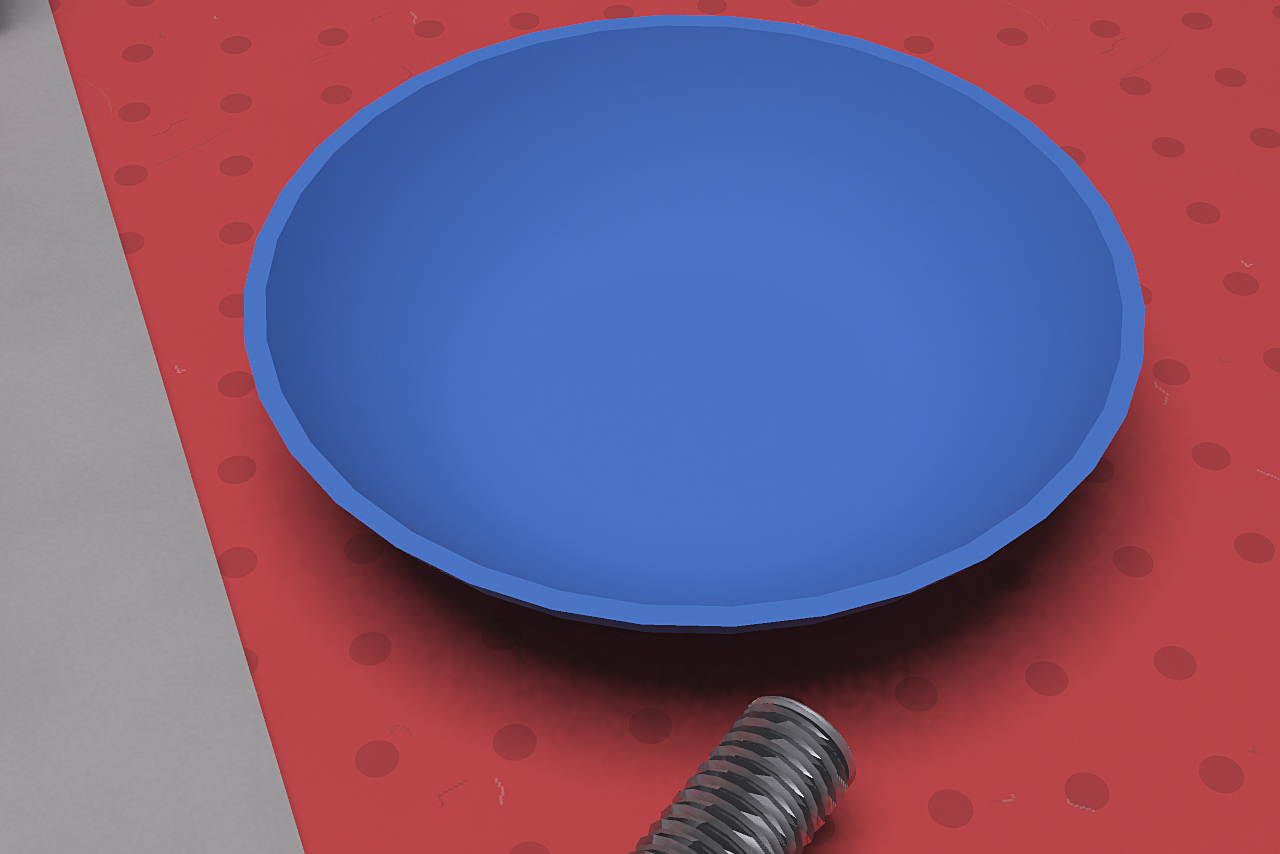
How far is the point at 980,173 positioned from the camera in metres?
0.297

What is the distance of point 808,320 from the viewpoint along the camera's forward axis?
0.299 meters

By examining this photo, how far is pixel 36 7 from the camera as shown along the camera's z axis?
36.1cm

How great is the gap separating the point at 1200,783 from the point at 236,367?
15.3 cm

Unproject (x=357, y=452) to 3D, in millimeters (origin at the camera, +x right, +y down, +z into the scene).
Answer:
(-38, 3, 262)

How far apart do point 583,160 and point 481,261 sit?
25 mm

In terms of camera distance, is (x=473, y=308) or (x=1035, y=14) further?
(x=1035, y=14)

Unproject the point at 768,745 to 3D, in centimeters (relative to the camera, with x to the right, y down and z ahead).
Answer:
(1.5, 3.7, 22.8)

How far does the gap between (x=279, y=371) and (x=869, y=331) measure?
0.303ft

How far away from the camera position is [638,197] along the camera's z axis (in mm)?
313

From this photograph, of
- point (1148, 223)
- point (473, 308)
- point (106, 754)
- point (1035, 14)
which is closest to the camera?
point (106, 754)

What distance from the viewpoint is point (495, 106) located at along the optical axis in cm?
30.7

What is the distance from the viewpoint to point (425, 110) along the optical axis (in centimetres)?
30.0

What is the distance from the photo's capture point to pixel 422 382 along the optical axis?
0.285 meters

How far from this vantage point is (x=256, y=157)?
333 mm

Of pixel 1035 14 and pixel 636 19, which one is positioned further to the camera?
pixel 1035 14

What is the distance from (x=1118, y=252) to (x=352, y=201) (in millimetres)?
112

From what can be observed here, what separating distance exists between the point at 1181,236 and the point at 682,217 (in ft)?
0.271

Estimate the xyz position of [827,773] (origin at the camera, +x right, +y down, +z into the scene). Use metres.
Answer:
(0.022, 0.041, 0.229)

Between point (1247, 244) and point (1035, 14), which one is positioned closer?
point (1247, 244)

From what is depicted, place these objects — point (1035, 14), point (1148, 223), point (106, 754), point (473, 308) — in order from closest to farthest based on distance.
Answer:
point (106, 754) < point (473, 308) < point (1148, 223) < point (1035, 14)

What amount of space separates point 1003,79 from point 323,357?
0.143 m

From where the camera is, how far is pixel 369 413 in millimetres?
273
